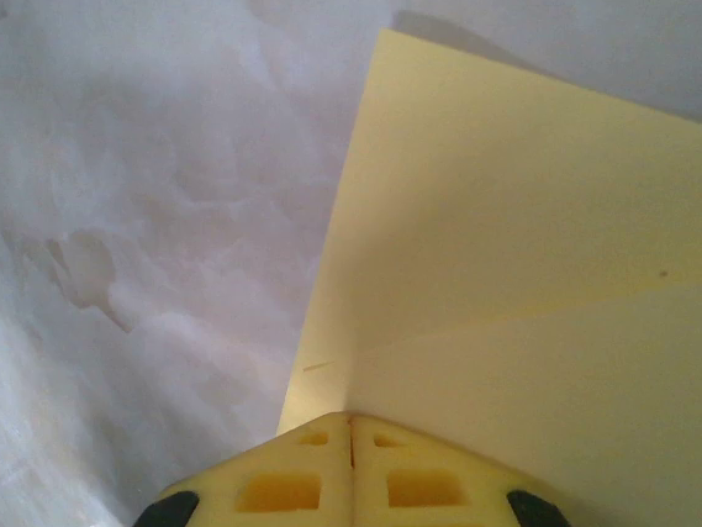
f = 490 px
Question: Compute the depth difference, the spot at (x=105, y=427) minus the spot at (x=127, y=85). Use a full sentence.
Answer: The spot at (x=105, y=427) sits deeper in the scene than the spot at (x=127, y=85), by 5.3 cm.

Question: Looking at this photo, is the spot at (x=458, y=327) farther from the camera than the spot at (x=138, y=12)? (yes/no)
Answer: No.

Question: Measure the straight-line distance from the spot at (x=138, y=12) to the spot at (x=127, y=85). Use a full sentence.
Answer: distance from the spot at (x=138, y=12) to the spot at (x=127, y=85) is roughly 1.6 cm

Question: What's the distance to the spot at (x=78, y=122) from the camera position? Use a full sentence.
Answer: The depth of the spot at (x=78, y=122) is 12.5 cm.

Question: Quick one: how much further out is the spot at (x=84, y=1) than the spot at (x=616, y=45)? Use a full sentence.
Answer: The extra depth of the spot at (x=84, y=1) over the spot at (x=616, y=45) is 5.7 cm.

Question: Next, the distance between the spot at (x=458, y=327) and the spot at (x=616, y=45). Use a full sentence.
Answer: Measured point to point, the spot at (x=458, y=327) and the spot at (x=616, y=45) are 4.3 cm apart.

